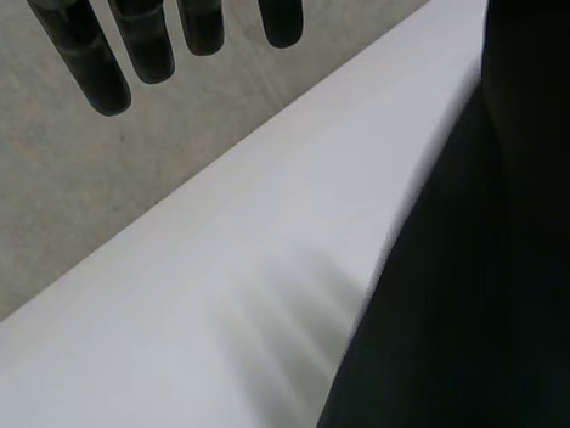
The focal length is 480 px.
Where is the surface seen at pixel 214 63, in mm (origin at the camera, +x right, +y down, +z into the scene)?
(-97, -207, 652)

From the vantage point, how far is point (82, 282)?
0.605 meters

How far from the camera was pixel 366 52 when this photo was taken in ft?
2.306

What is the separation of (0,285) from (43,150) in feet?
0.628

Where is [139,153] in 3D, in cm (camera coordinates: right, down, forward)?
(-19.9, -8.2, 65.1)

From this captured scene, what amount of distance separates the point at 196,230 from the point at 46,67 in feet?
0.909

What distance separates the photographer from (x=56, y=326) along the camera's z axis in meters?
0.545

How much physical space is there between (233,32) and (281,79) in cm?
9.5

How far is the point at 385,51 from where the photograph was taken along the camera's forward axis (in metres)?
0.663

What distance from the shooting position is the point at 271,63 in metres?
0.682

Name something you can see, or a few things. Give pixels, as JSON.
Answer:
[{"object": "dark cloth", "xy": [543, 275]}]

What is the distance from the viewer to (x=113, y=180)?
2.128ft

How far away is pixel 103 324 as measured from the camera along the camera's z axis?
19.34 inches

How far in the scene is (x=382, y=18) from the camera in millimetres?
724

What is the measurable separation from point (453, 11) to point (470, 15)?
0.181 ft
